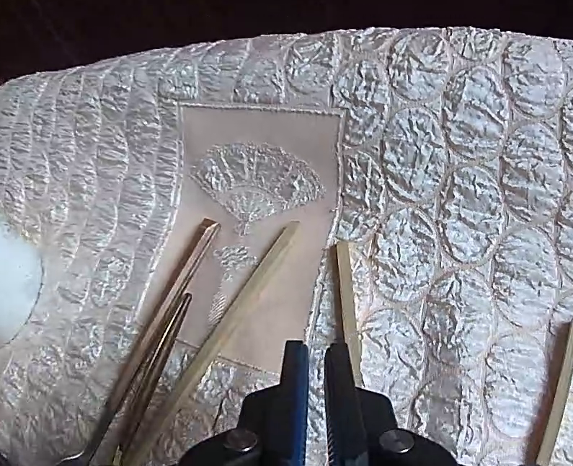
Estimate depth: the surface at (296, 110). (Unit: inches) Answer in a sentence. The depth at the surface at (296, 110) is 8.8in.
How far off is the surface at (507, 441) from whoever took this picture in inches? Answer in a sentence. The surface at (507, 441) sits 5.7in from the camera.
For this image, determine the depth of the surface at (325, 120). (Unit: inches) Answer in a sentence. The depth of the surface at (325, 120) is 8.6in.
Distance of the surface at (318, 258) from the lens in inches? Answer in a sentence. The distance from the camera to the surface at (318, 258) is 8.3in.
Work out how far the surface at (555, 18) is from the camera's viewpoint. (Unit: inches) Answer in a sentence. The distance between the camera and the surface at (555, 18) comes out to 25.0in.
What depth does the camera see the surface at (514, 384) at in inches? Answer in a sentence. From the viewpoint of this photo, the surface at (514, 384) is 6.1in away.
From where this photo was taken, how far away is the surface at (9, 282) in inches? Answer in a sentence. From the viewpoint of this photo, the surface at (9, 282) is 9.7in away.
